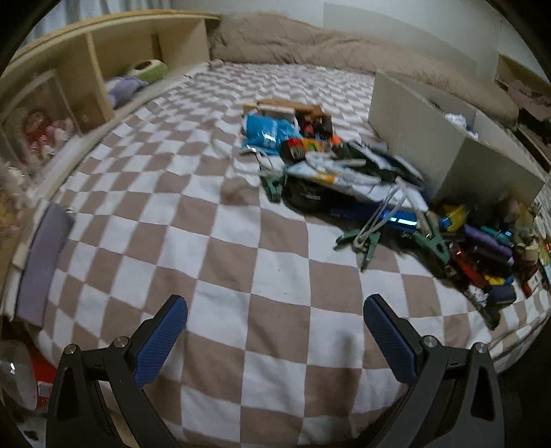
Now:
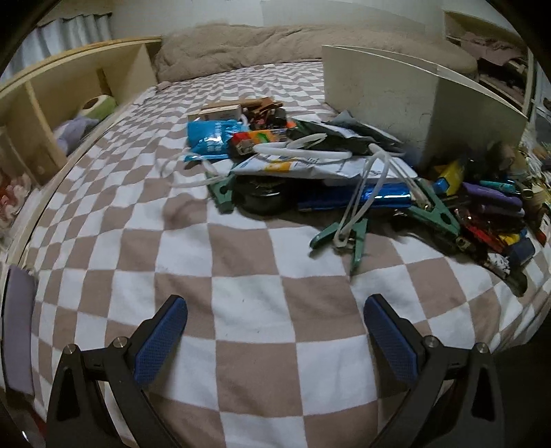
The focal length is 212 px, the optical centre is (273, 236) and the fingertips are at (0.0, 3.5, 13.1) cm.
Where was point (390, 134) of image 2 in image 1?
[415, 169]
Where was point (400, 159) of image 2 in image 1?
[418, 192]
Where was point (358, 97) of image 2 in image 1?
[397, 130]
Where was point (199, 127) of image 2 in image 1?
[258, 121]
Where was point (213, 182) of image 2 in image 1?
[267, 175]
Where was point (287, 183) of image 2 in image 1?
[327, 192]
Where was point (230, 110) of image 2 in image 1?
[287, 113]
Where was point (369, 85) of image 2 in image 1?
[409, 122]
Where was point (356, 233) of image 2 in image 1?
[371, 240]
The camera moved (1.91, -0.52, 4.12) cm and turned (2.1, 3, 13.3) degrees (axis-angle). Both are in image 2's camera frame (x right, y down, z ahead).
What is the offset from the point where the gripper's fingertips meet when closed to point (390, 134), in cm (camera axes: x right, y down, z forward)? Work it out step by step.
In image 1: (415, 169)
Lens distortion: too large to triangulate
Depth by eye: about 18.8 cm
Right of the camera: about 12.9 cm
Down from the camera: about -11.2 cm
Offset = (right, down, depth) - fingertips = (12.9, -11.2, 18.8) - (0.0, 3.5, 13.1) = (12.9, -14.7, 5.7) cm
Would the fingertips close on that exact spot? no
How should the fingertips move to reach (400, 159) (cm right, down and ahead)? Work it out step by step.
In image 1: (418, 192)
Lens distortion: too large to triangulate
Depth by eye: about 16.3 cm
Right of the camera: about 11.9 cm
Down from the camera: about -7.2 cm
Offset = (right, down, depth) - fingertips = (11.9, -7.2, 16.3) - (0.0, 3.5, 13.1) = (11.9, -10.7, 3.2) cm
Would the fingertips close on that exact spot? no
